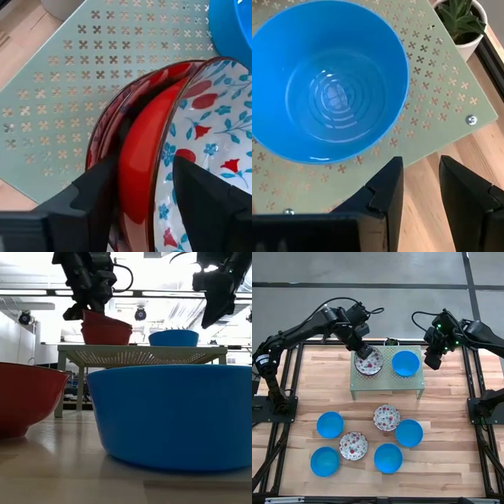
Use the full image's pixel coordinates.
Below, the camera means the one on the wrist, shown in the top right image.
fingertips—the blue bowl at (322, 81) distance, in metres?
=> 0.135 metres.
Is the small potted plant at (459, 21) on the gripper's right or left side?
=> Right.
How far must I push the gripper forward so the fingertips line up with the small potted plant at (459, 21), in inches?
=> 8.2 inches.
